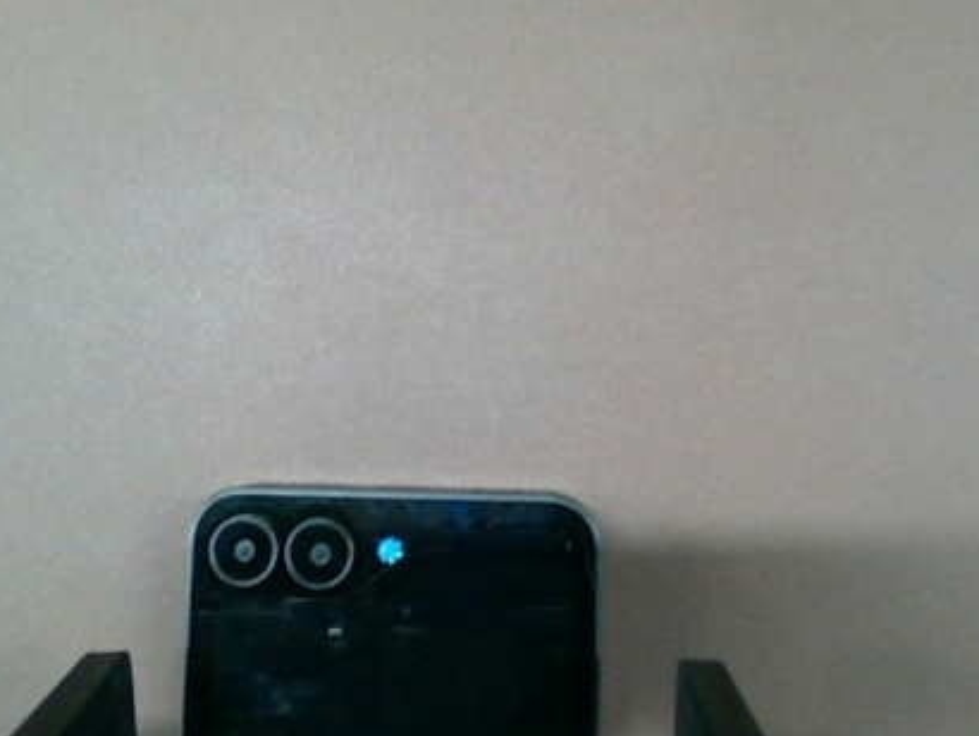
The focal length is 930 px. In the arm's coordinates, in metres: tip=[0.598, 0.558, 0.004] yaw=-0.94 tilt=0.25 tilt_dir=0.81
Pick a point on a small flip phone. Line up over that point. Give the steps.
Small flip phone: pixel (392, 725)
Where the gripper would land: (413, 682)
Gap right in the image ≈ -0.003 m
Gap up in the image ≈ -0.005 m
Image right, in the arm's axes = (cos(yaw), sin(yaw)) = (cos(-0.94), sin(-0.94)) = (0.590, -0.808)
Image up, in the arm's axes = (-sin(yaw), cos(yaw)) = (0.808, 0.590)
Move = gap right * image right + gap up * image up = -0.003 * (0.590, -0.808) + (-0.005) * (0.808, 0.590) = (-0.006, -0.001) m
Goal = tip + move = (0.598, 0.558) + (-0.006, -0.001) = (0.592, 0.557) m
Length of the move = sqrt((-0.006)^2 + (-0.001)^2) = 0.006 m
Lined up before the move (within 0.02 m)? 0.006 < 0.02, so yes
